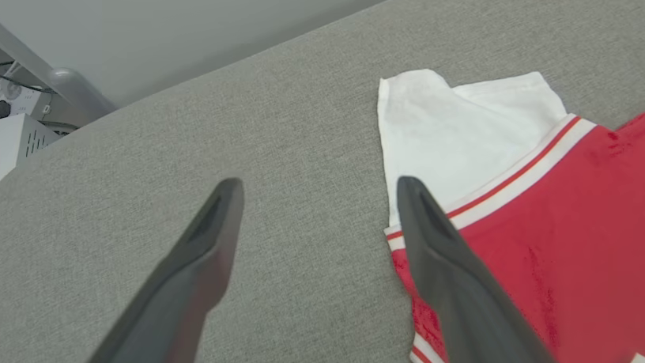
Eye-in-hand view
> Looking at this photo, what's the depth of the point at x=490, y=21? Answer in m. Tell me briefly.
Close to 0.337 meters.
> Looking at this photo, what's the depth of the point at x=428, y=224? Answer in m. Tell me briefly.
Close to 0.088 meters.
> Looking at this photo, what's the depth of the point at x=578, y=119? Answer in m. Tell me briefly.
Close to 0.277 meters.
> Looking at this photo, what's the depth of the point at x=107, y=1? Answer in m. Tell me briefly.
Close to 0.472 meters.
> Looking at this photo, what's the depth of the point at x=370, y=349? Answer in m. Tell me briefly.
Close to 0.246 meters.
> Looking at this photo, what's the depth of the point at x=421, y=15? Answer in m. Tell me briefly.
Close to 0.358 meters.
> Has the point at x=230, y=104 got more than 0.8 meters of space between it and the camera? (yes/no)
No
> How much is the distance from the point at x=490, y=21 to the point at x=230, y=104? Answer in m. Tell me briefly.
They're about 0.240 meters apart.
